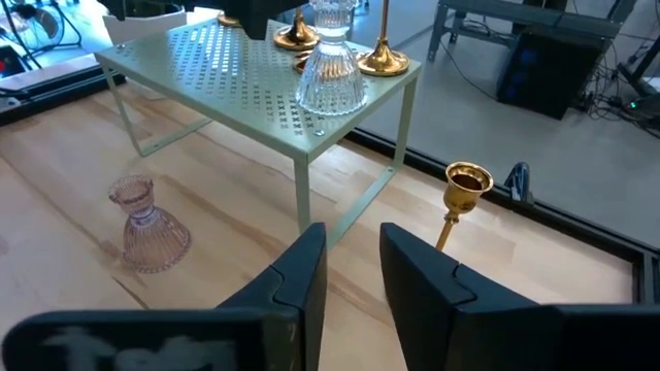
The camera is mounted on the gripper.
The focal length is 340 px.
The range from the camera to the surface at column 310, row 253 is 8 centimeters.
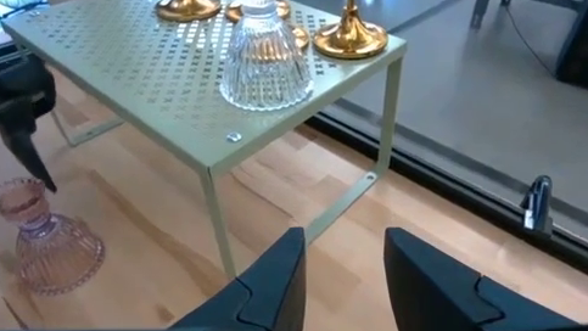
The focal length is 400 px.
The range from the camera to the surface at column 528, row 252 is 36 centimeters.
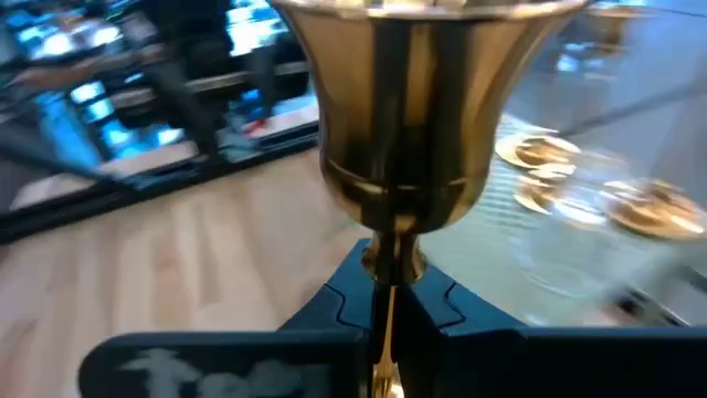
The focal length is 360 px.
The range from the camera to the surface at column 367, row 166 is 7 centimeters.
